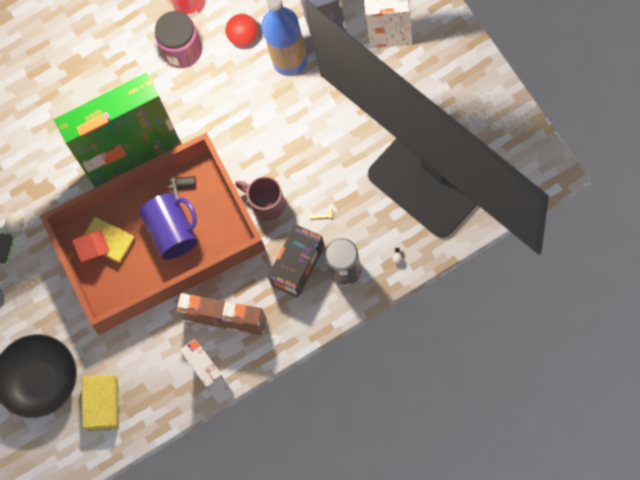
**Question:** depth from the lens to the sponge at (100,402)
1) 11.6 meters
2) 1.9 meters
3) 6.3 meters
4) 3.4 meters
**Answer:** 4

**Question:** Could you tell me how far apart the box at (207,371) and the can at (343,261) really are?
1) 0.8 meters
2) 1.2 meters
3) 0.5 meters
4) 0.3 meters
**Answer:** 4

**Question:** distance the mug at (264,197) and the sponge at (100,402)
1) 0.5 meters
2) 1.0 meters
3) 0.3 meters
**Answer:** 1

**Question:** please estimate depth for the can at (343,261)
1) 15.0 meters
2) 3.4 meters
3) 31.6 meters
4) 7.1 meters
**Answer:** 2

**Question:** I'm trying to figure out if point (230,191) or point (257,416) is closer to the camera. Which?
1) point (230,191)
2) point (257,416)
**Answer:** 1

